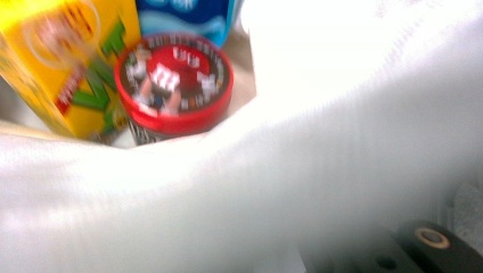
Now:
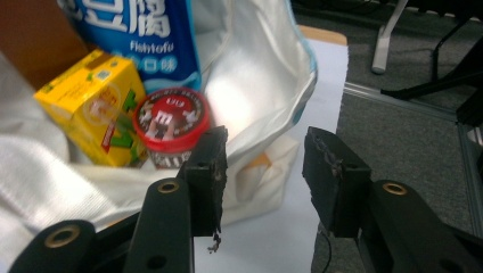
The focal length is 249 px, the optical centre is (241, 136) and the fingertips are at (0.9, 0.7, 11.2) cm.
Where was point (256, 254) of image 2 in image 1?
out of view
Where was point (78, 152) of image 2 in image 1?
[18, 104]
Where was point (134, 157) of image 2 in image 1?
[109, 126]
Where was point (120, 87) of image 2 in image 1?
[100, 9]
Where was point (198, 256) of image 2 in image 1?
out of view
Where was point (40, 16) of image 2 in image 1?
out of view
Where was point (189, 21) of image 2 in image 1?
out of view
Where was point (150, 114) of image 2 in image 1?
[145, 67]
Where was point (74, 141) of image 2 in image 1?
[13, 85]
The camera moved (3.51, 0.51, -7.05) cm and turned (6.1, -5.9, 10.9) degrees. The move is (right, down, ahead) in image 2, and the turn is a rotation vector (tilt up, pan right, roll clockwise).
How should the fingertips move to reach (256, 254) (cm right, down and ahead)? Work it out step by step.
Match in image 1: out of view, so can't triangulate
Depth by eye ≈ 21.6 cm
Right of the camera ≈ 1.4 cm
Down from the camera ≈ 10.4 cm
Offset = (right, down, depth) - fingertips = (1.4, 10.4, 21.6) - (0.9, 0.7, 11.2) = (0.5, 9.7, 10.4) cm
If I closed now, would that point be between the fingertips? no
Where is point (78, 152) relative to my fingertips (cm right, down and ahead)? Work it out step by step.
Match in image 1: (18, 104)
Lens distortion: small
Corrected for the turn = (18, 104) rotated by (-6.1, 5.9, -10.9) degrees = (61, 169)
Shift in x = 61 - 78 = -17 px
Pixels from centre = 61 - 241 = -180 px
Depth = (focal length · move right - pixels from centre · move ahead) / shift = (249 · 3.51 - (-180) · (-7.05)) / (-17) = (873.99 - 1269) / (-17) = -395.01 / (-17) = 23.2 cm
Right of the camera ≈ -15.3 cm
Down from the camera ≈ 1.6 cm
Offset = (right, down, depth) - fingertips = (-15.3, 1.6, 23.2) - (0.9, 0.7, 11.2) = (-16.2, 0.9, 12.0) cm
If I closed now, would that point be between the fingertips? no
